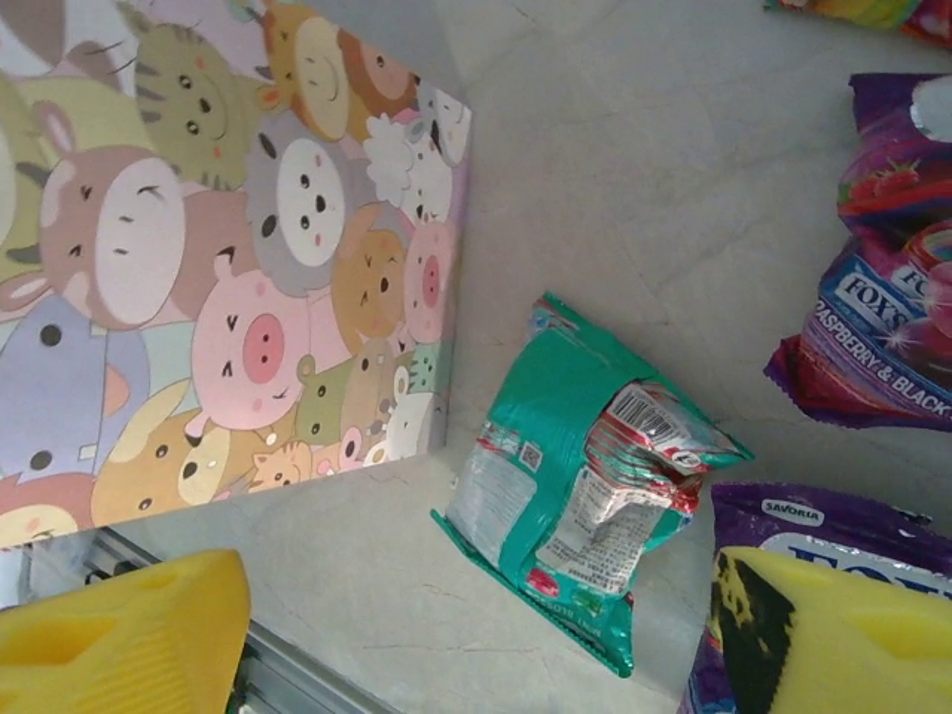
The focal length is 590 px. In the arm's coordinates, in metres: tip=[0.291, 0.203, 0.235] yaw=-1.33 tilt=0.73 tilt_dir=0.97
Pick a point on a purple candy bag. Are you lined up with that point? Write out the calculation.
Purple candy bag: at (811, 536)
Going straight down, the gripper lands at: (695, 460)
Error right in the image ≈ 0.042 m
Error up in the image ≈ -0.032 m
Image right, in the arm's axes = (cos(yaw), sin(yaw)) = (cos(-1.33), sin(-1.33)) = (0.238, -0.971)
Image up, in the arm's axes = (-sin(yaw), cos(yaw)) = (0.971, 0.238)
Move = error right · image right + error up · image up = 0.042 · (0.238, -0.971) + (-0.032) · (0.971, 0.238) = (-0.021, -0.048) m
New position = tip + move = (0.291, 0.203) + (-0.021, -0.048) = (0.270, 0.155) m
Length of the move = √((-0.021)² + (-0.048)²) = 0.052 m
Lined up (within 0.02 m)? 0.052 ≥ 0.02, so no
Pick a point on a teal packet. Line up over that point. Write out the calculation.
Teal packet: at (582, 446)
Going straight down, the gripper lands at: (695, 460)
Error right in the image ≈ -0.047 m
Error up in the image ≈ 0.004 m
Image right, in the arm's axes = (cos(yaw), sin(yaw)) = (cos(-1.33), sin(-1.33)) = (0.238, -0.971)
Image up, in the arm's axes = (-sin(yaw), cos(yaw)) = (0.971, 0.238)
Move = error right · image right + error up · image up = -0.047 · (0.238, -0.971) + 0.004 · (0.971, 0.238) = (-0.007, 0.047) m
New position = tip + move = (0.291, 0.203) + (-0.007, 0.047) = (0.284, 0.250) m
Length of the move = √((-0.007)² + 0.047²) = 0.048 m
Lined up before moving (within 0.02 m)? 0.048 ≥ 0.02, so no
